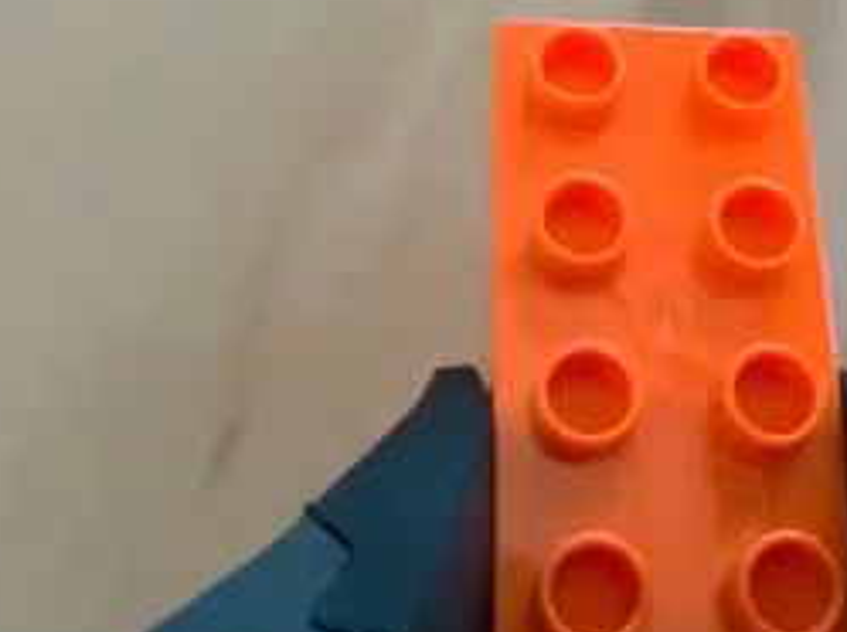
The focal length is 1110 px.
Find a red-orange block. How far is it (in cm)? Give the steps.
Pixel: (668, 470)
Opposite edges: (494, 358), (835, 358)
Size in the image = 835 − 494 = 341 px
True size ≈ 3.1 cm
Depth = focal length × true size / size in the image = 1110 × 3.1 / 341 = 10.1 cm
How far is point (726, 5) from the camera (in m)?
0.20
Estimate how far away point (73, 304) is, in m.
0.16
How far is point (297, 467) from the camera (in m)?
0.17
